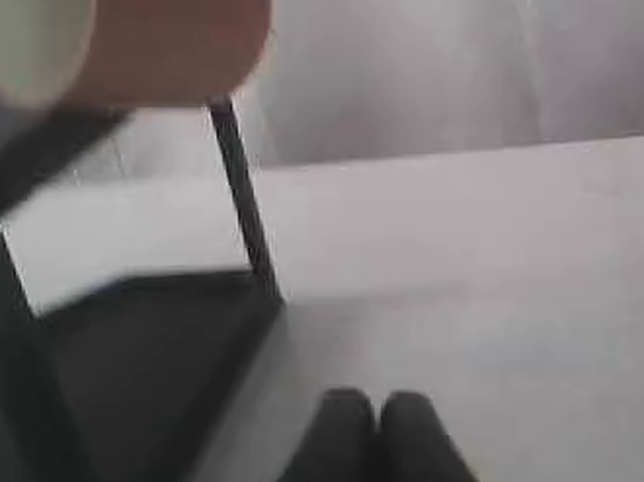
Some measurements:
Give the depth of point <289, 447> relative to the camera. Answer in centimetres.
45.1
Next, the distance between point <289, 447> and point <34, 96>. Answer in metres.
0.200
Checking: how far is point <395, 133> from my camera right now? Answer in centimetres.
84.8
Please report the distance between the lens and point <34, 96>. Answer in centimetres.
34.9
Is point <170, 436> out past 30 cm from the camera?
Yep
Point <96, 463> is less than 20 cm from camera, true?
Nope
